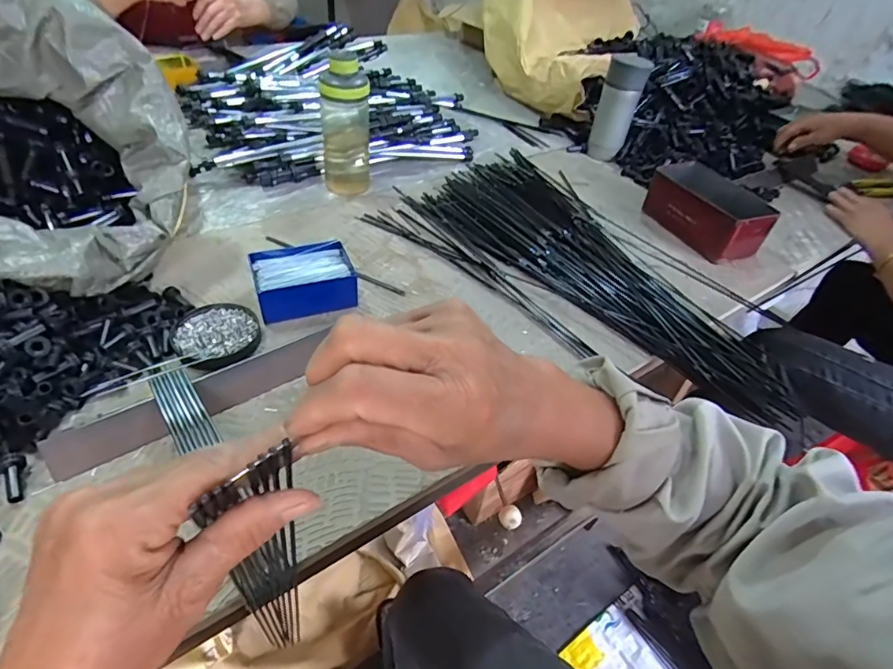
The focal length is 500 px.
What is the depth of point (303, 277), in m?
0.56
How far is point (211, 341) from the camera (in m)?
0.51
